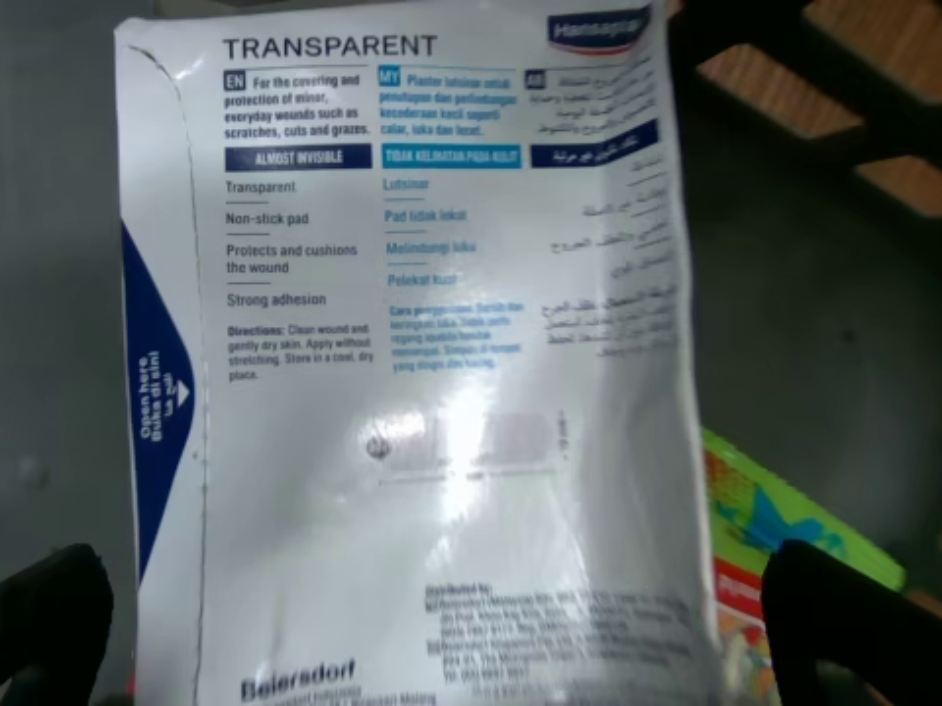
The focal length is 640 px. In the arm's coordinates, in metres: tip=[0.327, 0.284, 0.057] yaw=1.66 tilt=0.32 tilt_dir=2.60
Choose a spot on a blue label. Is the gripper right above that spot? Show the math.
Blue label: pixel (548, 155)
Where the gripper would land: (434, 579)
Gap right in the picture ≈ 0.016 m
Gap up in the picture ≈ 0.062 m
Picture right, in the arm's axes = (cos(yaw), sin(yaw)) = (cos(1.66), sin(1.66)) = (-0.089, 0.996)
Picture up, in the arm's axes = (-sin(yaw), cos(yaw)) = (-0.996, -0.089)
Move = gap right × picture right + gap up × picture up = 0.016 × (-0.089, 0.996) + 0.062 × (-0.996, -0.089) = (-0.063, 0.010) m
Target = tip + move = (0.327, 0.284) + (-0.063, 0.010) = (0.264, 0.294) m
Length of the move = √((-0.063)² + 0.010²) = 0.064 m
Lined up (within 0.02 m)? 0.064 ≥ 0.02, so no
